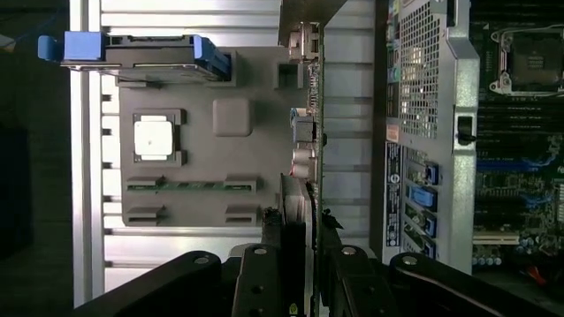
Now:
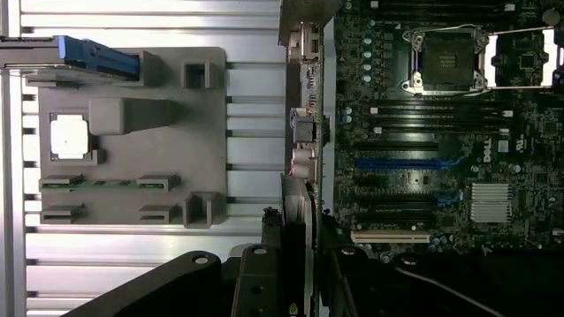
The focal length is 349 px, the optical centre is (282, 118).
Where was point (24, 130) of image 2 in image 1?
[103, 131]
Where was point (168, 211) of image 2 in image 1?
[255, 213]
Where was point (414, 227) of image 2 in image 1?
[502, 228]
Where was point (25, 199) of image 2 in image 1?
[103, 200]
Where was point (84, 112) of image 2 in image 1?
[168, 113]
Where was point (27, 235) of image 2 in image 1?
[106, 237]
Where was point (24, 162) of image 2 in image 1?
[102, 163]
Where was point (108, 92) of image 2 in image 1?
[190, 93]
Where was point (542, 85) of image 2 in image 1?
out of view
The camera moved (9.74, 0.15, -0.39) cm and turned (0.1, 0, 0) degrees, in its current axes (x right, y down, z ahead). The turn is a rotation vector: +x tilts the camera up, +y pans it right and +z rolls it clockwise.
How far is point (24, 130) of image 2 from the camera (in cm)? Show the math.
Same point in image 1: (103, 131)
Lens distortion: small
With the camera's turn undone = (103, 131) rotated by (-0.1, 0, 0) degrees = (103, 132)
Disparity in x = 103 − 24 = 79 px
Pixels from centre = 103 − 282 = -179 px
Depth = (focal length × move right − pixels from centre × move ahead) / disparity = (349 × 9.74 − (-179) × (-0.39)) / 79 = (3399.26 − 69.81) / 79 = 3329.45 / 79 = 42.1 cm
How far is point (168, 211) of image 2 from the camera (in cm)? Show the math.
Same point in image 1: (255, 213)
Lens distortion: small
With the camera's turn undone = (255, 213) rotated by (-0.1, 0, 0) degrees = (255, 214)
Disparity in x = 255 − 168 = 87 px
Pixels from centre = 255 − 282 = -27 px
Depth = (focal length × move right − pixels from centre × move ahead) / disparity = (349 × 9.74 − (-27) × (-0.39)) / 87 = (3399.26 − 10.53) / 87 = 3388.73 / 87 = 39.0 cm
